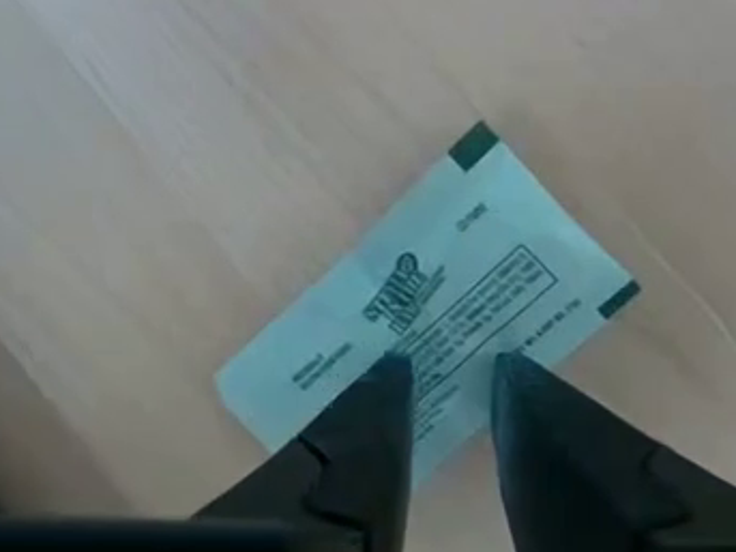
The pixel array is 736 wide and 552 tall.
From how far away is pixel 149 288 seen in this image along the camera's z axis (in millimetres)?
109

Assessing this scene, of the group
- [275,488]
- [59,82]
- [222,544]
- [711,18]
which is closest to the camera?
[222,544]

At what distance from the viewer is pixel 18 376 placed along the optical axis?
11.8cm

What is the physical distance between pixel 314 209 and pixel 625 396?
51 mm

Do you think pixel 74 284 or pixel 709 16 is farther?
pixel 74 284

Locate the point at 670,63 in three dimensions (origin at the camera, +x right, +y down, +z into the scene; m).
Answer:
(0.038, -0.027, 0.087)

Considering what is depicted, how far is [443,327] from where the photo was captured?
9.9 centimetres

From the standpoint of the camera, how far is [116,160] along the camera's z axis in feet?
0.354

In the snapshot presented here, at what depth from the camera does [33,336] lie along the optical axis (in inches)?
4.57

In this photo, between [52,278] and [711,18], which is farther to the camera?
[52,278]

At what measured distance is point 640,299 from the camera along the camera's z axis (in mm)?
92

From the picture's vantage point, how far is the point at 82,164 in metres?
0.110

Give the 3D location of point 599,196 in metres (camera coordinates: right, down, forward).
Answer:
(0.031, -0.011, 0.092)

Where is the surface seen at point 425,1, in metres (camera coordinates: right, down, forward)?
(0.008, -0.037, 0.093)

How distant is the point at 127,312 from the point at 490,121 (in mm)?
63

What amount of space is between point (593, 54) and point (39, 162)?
0.086 metres

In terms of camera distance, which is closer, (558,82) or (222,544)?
(222,544)

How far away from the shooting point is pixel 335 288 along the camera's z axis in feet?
0.333

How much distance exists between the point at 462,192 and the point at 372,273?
17 mm

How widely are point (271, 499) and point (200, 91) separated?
0.064 meters

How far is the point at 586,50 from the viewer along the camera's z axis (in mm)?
90

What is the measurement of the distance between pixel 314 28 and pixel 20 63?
0.161 ft

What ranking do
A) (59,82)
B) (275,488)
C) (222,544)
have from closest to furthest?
1. (222,544)
2. (275,488)
3. (59,82)
